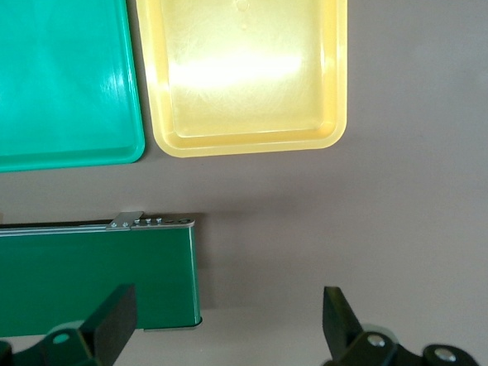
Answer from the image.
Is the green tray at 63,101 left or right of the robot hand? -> left
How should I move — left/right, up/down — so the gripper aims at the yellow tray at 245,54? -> 0.2 centimeters to the right / 19.6 centimeters up
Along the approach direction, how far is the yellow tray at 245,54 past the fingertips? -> 29.9 centimeters
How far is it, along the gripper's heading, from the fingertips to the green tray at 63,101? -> 29.7 centimeters
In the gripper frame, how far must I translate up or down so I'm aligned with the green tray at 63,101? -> 13.3 centimeters up
